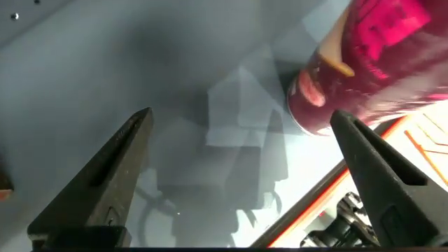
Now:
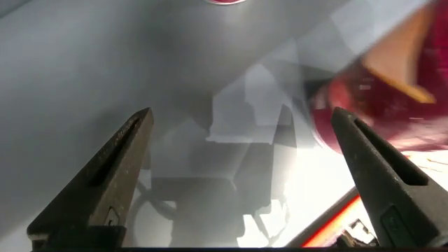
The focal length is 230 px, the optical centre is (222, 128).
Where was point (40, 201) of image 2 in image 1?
hidden
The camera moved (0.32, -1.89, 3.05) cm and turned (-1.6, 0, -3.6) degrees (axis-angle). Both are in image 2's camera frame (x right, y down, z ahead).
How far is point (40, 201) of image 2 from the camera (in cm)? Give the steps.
Same point in image 1: hidden, so can't triangulate
Depth ≈ 15.6 cm
